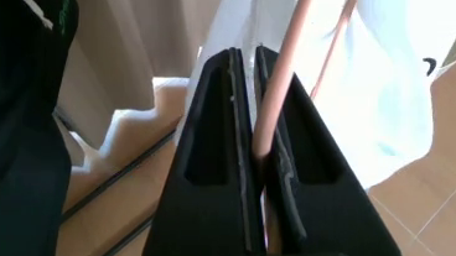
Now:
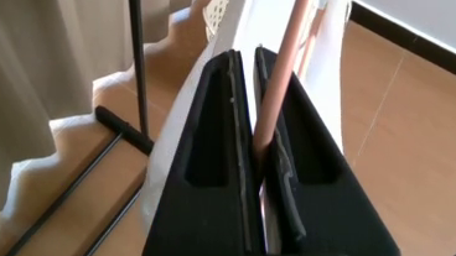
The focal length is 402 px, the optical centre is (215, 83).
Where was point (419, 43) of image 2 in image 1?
out of view
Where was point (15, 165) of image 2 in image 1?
[116, 111]
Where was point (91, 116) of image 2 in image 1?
[188, 80]
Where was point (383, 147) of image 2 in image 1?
out of view
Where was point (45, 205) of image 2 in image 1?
[135, 153]
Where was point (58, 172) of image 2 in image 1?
[152, 126]
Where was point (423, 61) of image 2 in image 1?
out of view
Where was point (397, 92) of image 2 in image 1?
out of view
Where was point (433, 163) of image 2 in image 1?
out of view
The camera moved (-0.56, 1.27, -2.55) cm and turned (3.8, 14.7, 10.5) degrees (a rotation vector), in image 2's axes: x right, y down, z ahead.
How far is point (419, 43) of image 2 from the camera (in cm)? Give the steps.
Match in image 1: out of view, so can't triangulate
Depth by eye ≈ 155.3 cm
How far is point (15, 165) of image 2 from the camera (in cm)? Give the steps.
Match in image 1: (116, 111)
Lens distortion: small
Without the rotation = (116, 111) rotated by (-3.8, -14.7, -10.5) degrees = (6, 172)
Shift in x = 6 - 15 = -9 px, too small to triangulate
Depth by eye ≈ 119.0 cm
